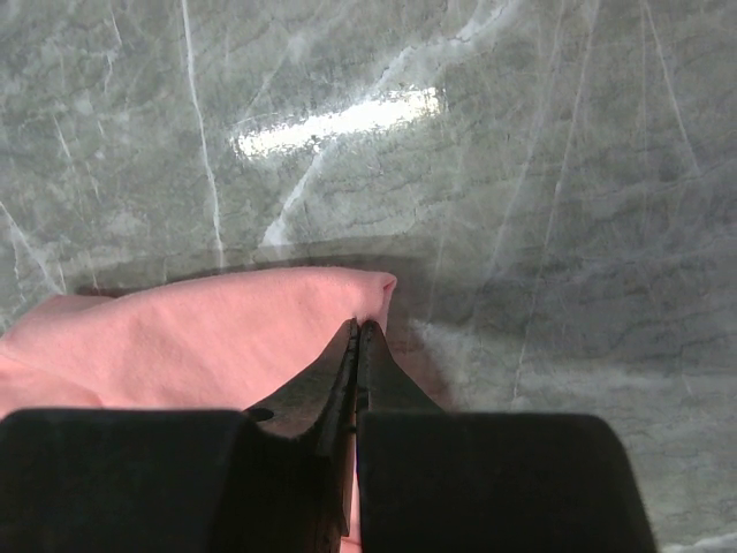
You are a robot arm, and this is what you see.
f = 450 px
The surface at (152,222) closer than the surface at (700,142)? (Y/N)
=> N
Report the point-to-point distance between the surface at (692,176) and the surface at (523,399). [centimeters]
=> 8.5
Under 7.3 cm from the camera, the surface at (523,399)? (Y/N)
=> N
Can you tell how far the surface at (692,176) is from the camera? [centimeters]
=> 11.3
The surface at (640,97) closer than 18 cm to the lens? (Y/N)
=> Y
